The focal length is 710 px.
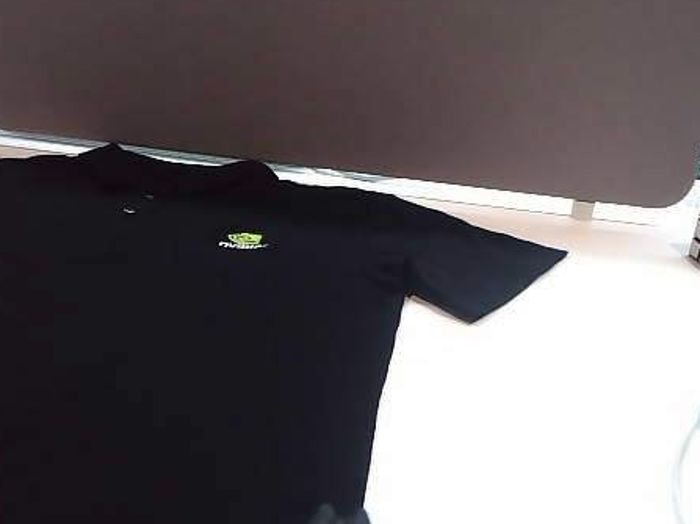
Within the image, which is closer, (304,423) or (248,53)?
(304,423)

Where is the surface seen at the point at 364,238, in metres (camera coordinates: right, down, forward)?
(0.013, -0.022, 0.669)

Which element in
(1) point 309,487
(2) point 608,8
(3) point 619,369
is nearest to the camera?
(1) point 309,487

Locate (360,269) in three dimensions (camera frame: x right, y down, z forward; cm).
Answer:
(0.9, 0.7, 60.1)

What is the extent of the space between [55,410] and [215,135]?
0.440 meters

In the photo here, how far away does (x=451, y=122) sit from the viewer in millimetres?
727

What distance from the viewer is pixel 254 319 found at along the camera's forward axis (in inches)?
20.03

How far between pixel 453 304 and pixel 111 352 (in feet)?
0.834

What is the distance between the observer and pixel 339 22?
2.278 feet

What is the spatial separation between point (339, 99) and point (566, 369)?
38.2 centimetres

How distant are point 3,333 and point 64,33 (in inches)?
15.73

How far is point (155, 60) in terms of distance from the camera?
73.8 cm

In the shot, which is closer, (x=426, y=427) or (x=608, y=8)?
(x=426, y=427)

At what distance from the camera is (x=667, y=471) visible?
1.276 ft

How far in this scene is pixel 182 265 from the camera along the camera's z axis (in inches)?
22.96

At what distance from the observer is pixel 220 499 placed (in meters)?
0.334

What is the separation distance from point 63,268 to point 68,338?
0.400 ft

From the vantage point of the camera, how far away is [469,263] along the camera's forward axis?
63.8 centimetres

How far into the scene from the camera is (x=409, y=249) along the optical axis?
2.156 ft

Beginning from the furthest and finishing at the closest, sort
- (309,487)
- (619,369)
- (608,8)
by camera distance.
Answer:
1. (608,8)
2. (619,369)
3. (309,487)

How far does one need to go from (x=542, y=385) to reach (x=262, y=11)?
1.486ft

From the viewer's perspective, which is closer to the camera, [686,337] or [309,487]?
[309,487]

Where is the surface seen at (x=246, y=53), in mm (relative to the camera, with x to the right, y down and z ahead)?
(-102, -207, 722)
